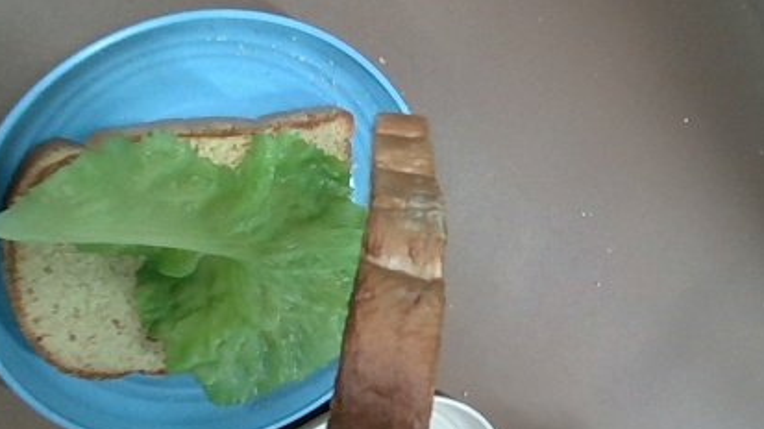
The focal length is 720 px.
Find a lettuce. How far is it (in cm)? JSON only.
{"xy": [248, 248], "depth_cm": 28.3}
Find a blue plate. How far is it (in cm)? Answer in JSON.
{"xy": [217, 63], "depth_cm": 30.0}
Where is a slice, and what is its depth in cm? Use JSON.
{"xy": [73, 300], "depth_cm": 28.2}
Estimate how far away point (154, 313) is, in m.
0.30
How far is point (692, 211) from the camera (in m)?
0.51
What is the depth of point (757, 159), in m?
0.53
